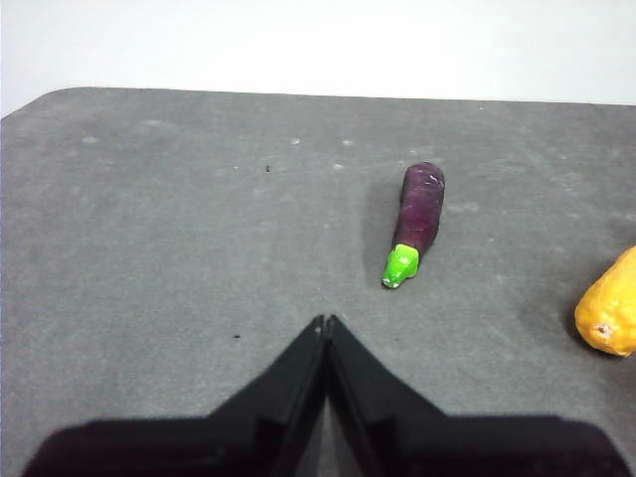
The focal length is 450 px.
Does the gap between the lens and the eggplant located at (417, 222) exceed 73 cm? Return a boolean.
false

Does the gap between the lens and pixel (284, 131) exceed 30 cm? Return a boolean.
true

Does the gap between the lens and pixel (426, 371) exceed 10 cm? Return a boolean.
true

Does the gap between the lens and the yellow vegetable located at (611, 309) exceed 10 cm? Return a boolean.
true

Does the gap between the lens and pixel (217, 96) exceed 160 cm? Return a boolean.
false

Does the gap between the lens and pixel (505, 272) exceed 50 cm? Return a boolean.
false

